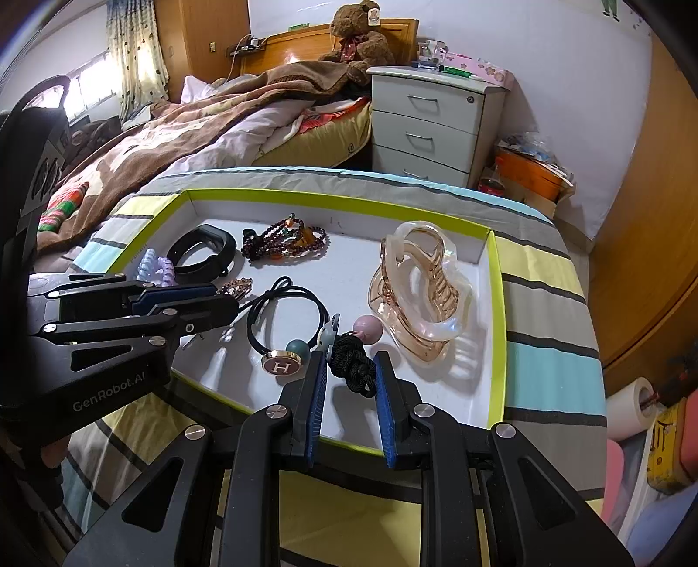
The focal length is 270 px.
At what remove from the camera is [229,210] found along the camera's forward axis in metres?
0.220

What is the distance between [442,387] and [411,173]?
90.6 cm

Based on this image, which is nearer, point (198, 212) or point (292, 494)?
point (292, 494)

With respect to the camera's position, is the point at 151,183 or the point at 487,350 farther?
the point at 151,183

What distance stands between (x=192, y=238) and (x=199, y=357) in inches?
4.40

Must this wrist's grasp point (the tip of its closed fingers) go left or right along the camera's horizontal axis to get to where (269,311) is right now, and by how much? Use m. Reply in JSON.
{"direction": "left", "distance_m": 0.049}

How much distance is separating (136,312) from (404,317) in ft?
0.458

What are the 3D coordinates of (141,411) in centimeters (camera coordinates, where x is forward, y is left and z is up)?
(11.9, 13.0, -7.4)

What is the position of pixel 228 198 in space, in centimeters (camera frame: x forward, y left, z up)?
(21.2, 10.6, 8.4)

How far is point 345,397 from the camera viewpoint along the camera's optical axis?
130mm

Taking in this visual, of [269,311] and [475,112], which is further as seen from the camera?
[475,112]

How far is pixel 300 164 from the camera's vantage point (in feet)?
2.442

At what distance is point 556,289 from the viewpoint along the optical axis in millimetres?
167

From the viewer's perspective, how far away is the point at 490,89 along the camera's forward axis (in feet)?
1.789

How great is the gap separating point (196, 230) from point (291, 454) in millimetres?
199

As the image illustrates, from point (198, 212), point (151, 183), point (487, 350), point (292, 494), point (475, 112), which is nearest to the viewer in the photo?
point (292, 494)

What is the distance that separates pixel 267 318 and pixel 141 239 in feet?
0.483

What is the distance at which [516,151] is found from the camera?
786 millimetres

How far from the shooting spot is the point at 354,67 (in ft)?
2.302

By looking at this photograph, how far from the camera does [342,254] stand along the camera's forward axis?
0.629 ft

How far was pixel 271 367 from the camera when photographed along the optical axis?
12.8 cm

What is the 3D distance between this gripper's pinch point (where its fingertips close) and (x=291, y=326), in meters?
0.046

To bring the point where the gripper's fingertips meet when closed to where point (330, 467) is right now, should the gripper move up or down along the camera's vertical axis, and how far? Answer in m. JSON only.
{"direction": "down", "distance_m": 0.046}

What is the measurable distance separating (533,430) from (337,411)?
0.365ft

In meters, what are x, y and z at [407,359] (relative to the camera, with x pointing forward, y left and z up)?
(0.141, -0.033, -0.036)

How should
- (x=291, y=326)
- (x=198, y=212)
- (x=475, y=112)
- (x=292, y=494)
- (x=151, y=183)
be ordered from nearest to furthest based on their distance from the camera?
(x=292, y=494) → (x=291, y=326) → (x=198, y=212) → (x=151, y=183) → (x=475, y=112)

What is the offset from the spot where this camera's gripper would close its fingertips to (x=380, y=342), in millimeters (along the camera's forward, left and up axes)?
(19, -17, 9)
